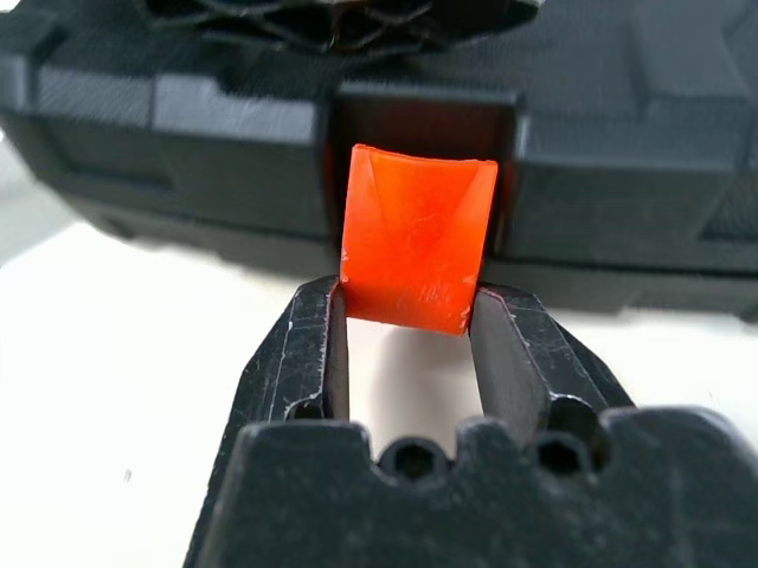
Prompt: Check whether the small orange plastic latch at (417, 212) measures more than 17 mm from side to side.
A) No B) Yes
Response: B

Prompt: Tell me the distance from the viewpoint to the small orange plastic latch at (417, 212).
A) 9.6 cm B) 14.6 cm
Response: A

